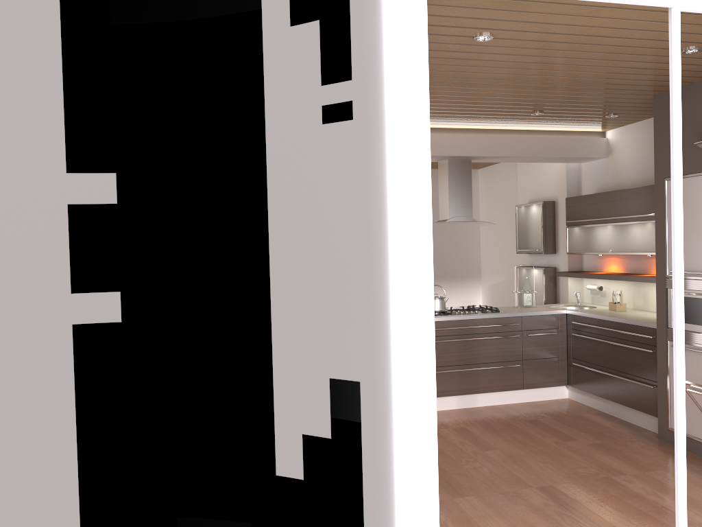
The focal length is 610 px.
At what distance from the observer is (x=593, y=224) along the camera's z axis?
5.98m

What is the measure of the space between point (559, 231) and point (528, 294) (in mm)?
980

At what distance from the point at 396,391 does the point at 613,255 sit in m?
4.85

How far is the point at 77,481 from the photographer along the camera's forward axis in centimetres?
183

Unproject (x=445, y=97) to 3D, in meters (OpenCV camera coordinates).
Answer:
(0.72, -1.26, 4.63)

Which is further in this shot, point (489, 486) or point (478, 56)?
point (489, 486)

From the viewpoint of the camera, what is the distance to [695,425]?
446cm

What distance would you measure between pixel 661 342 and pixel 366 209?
3.70 metres

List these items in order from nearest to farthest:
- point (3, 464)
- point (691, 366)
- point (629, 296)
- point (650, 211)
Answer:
1. point (3, 464)
2. point (691, 366)
3. point (650, 211)
4. point (629, 296)

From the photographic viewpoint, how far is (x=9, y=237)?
1.77 meters

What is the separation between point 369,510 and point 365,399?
379mm

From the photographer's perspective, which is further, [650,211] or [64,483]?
[650,211]

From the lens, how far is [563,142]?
609 cm

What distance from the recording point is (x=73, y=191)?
5.95 feet

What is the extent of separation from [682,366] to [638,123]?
4058 millimetres

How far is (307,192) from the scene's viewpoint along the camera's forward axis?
198 centimetres

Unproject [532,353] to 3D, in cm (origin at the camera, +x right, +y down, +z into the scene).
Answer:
(178, 88, 596)

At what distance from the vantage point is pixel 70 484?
1824 mm

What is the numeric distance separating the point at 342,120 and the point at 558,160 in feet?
16.1

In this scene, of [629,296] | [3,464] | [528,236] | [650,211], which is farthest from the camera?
[528,236]

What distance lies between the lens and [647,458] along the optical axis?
4.41 meters

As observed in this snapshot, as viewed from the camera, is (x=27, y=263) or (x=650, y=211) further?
(x=650, y=211)

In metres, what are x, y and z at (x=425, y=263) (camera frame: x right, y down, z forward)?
(0.26, 0.00, 2.12)
